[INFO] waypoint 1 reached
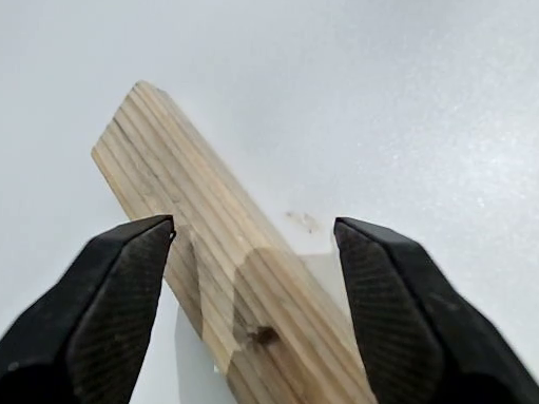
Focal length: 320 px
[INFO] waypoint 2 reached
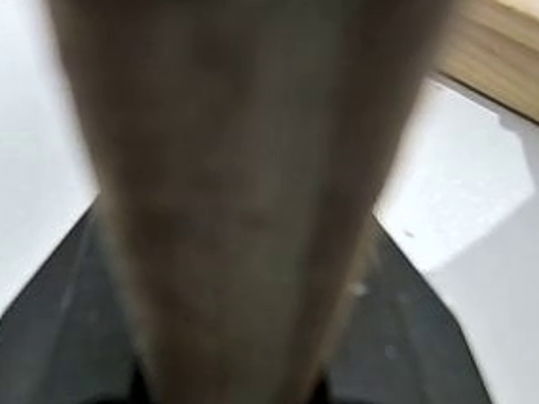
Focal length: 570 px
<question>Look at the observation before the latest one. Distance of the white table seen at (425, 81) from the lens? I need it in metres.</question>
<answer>0.101 m.</answer>
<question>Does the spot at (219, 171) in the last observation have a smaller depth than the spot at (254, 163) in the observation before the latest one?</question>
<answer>Yes.</answer>
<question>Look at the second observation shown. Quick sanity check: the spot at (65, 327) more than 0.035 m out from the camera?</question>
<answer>Yes.</answer>
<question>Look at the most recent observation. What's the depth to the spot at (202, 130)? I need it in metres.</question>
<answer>0.038 m.</answer>
